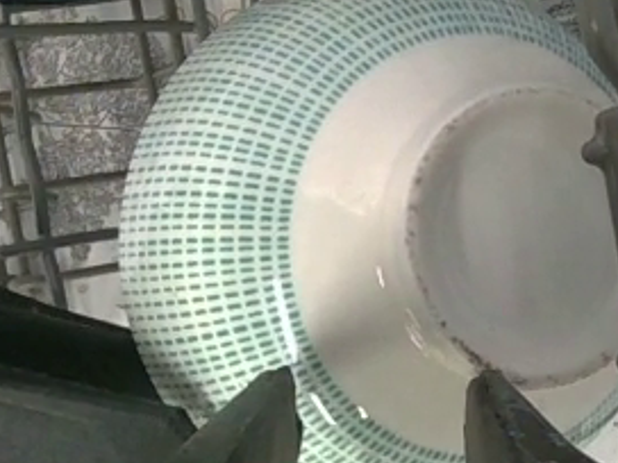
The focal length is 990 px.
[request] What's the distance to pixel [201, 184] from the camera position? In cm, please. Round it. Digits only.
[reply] 17
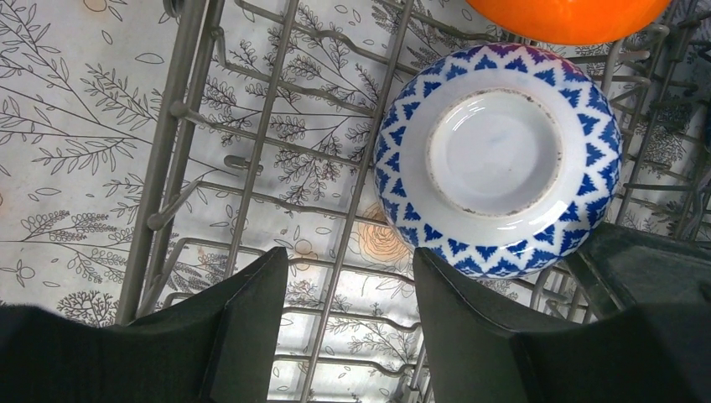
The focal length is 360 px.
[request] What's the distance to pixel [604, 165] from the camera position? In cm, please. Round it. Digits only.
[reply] 13
